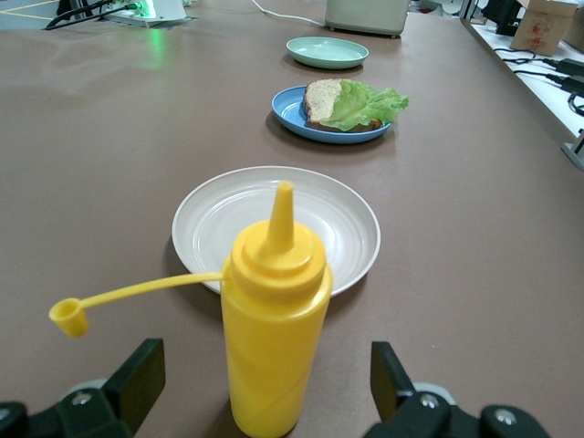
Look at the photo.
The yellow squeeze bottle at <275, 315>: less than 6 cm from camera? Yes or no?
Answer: No.
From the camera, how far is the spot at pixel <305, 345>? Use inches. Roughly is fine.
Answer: 6 in.
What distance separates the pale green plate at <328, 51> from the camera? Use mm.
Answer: 880 mm.
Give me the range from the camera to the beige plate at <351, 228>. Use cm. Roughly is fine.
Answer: 36 cm.
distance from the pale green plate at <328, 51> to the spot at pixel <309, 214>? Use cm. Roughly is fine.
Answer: 65 cm.
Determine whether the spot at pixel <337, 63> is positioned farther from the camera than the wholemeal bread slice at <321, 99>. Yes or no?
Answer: Yes.
